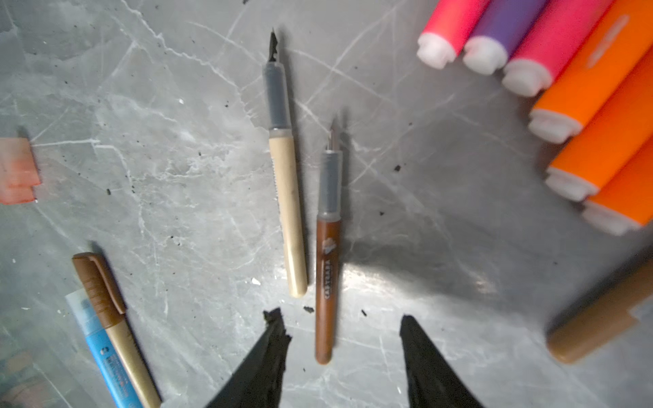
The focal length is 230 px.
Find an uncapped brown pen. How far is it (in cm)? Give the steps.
Location: (327, 254)
Edges: (323, 364), (332, 128)
Span in pixels = sqrt((332 - 323)^2 + (364 - 128)^2) = 236 px
Physical span: about 12.3 cm
Distance = focal length * physical span / span in pixels = 230 * 12.3 / 236 = 12.0 cm
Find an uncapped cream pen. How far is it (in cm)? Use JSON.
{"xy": [286, 212], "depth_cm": 11.9}
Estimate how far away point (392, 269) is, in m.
0.115
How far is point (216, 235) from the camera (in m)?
0.145
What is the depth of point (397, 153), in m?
0.104
